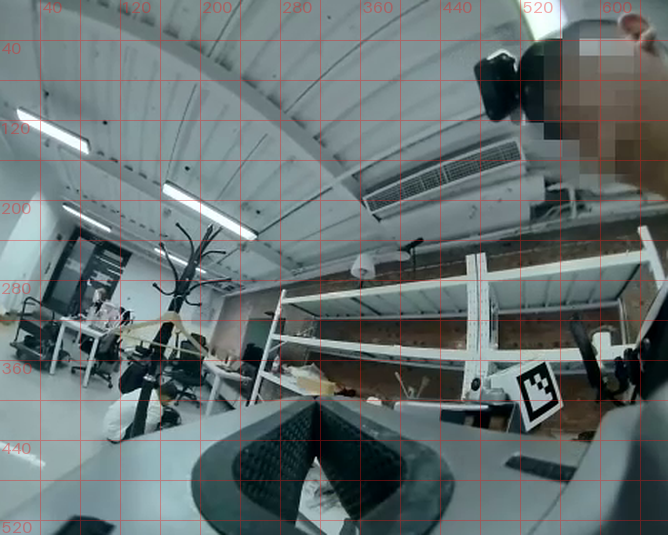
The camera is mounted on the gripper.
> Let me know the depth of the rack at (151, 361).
0.65 metres, roughly.
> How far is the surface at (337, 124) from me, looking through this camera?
1.56 metres.
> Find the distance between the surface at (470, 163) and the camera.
About 1.35 metres.
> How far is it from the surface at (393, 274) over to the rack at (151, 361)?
Close to 2.26 metres.
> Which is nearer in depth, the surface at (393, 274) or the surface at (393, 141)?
The nearer one is the surface at (393, 141).
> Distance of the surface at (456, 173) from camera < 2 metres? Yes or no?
yes
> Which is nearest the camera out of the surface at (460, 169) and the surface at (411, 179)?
Closer: the surface at (460, 169)
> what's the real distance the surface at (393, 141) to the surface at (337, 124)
I'd say 0.45 metres.
